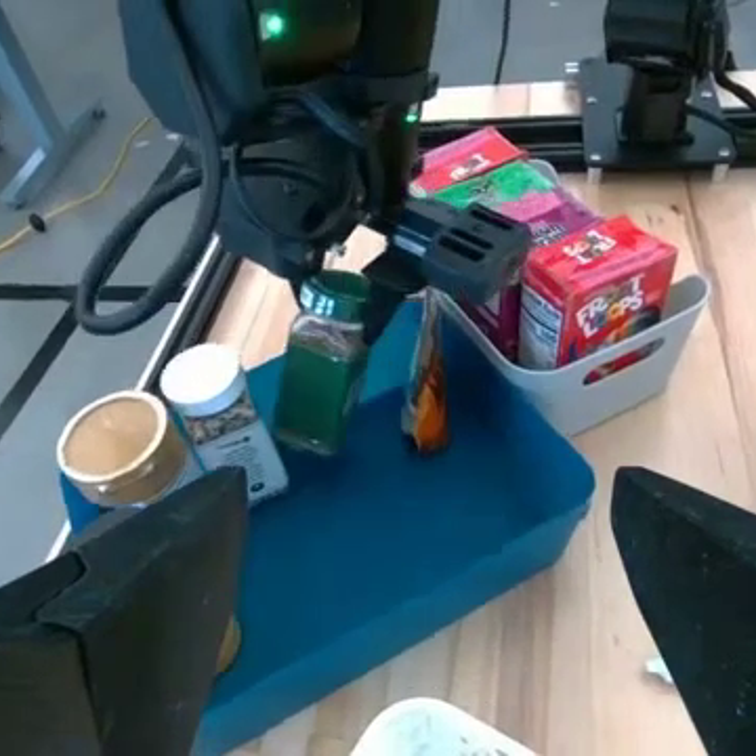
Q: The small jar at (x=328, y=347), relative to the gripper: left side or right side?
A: Pretty sure it's left.
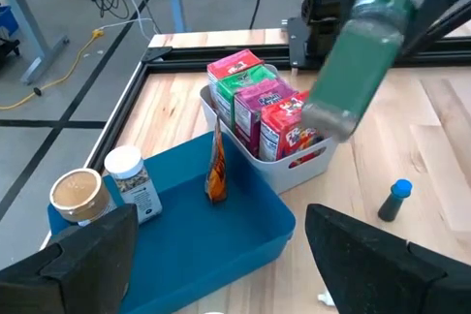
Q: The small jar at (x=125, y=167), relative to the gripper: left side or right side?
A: Pretty sure it's left.
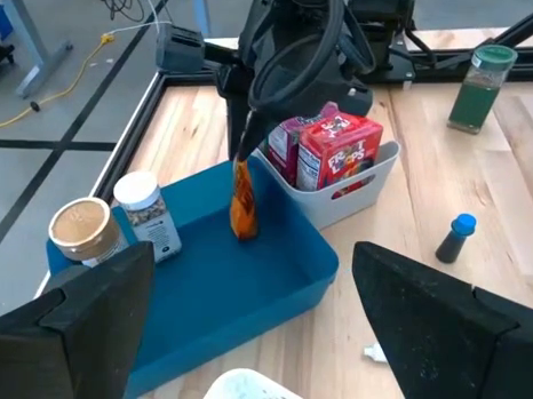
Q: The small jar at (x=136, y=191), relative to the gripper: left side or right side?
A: Pretty sure it's left.
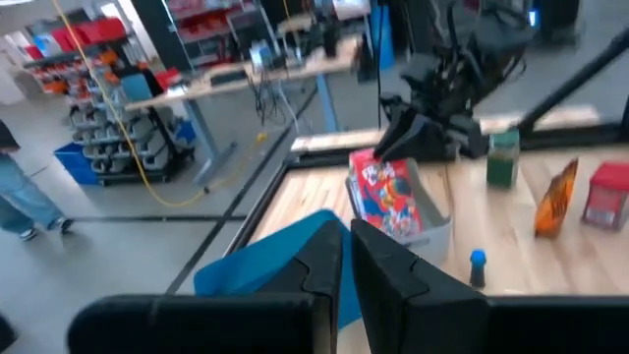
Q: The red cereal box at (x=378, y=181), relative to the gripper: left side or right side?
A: Pretty sure it's right.
